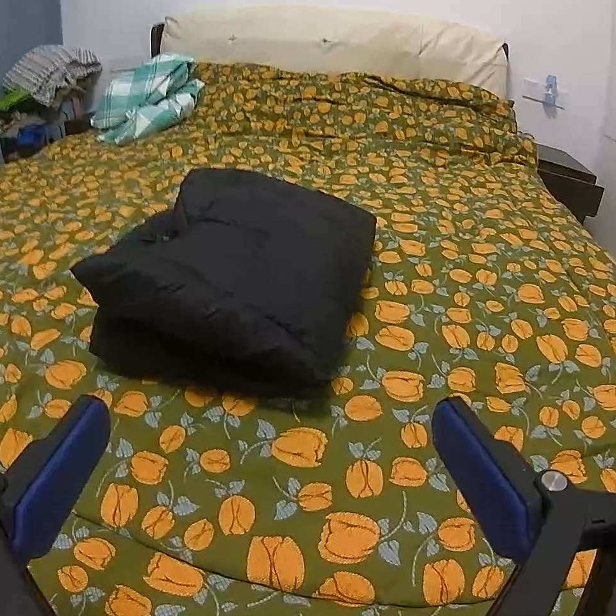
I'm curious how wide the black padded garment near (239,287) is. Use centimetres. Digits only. 31.1
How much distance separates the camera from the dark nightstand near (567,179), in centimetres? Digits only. 117.4
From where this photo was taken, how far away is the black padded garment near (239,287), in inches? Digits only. 15.1
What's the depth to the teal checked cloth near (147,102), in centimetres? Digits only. 139.2
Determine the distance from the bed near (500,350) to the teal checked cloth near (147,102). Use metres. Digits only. 1.463
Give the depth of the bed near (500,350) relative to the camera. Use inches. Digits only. 17.6
